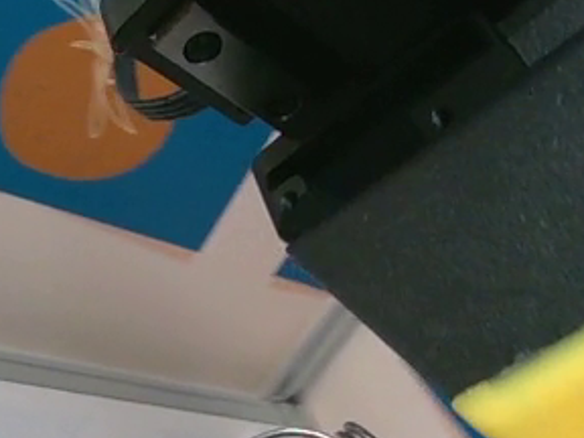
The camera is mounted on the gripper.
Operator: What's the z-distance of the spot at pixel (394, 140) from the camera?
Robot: It's about 0.115m away.
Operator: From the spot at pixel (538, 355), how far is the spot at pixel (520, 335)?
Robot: Around 0.003m, point to point.
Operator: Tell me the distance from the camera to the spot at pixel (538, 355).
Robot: Roughly 0.089m.
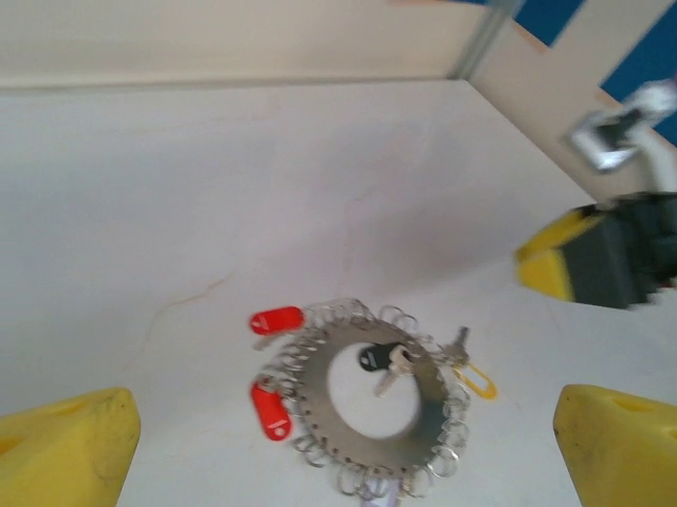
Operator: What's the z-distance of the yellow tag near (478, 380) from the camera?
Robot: It's about 0.397m away.
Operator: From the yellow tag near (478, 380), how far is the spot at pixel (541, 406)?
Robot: Around 0.069m, point to point.
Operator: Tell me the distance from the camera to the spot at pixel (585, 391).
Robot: Roughly 0.083m.
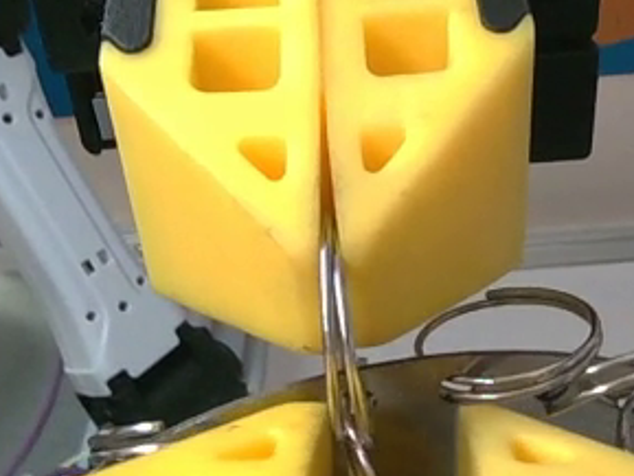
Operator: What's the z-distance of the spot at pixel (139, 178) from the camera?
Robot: It's about 0.100m away.
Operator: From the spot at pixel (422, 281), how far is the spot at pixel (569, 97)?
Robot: Around 0.078m, point to point.
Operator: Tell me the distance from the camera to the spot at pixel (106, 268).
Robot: Roughly 0.493m.
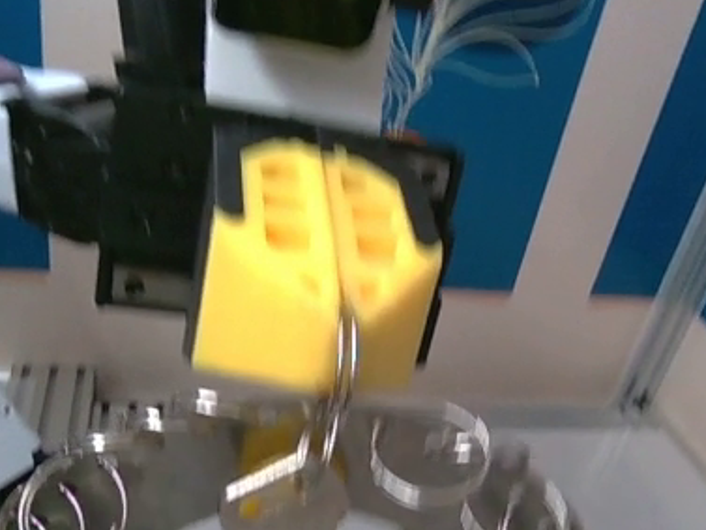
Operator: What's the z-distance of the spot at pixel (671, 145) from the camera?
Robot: It's about 0.858m away.
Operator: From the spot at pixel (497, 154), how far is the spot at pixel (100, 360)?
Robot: Around 0.503m, point to point.
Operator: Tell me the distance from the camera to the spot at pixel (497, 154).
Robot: Roughly 0.813m.
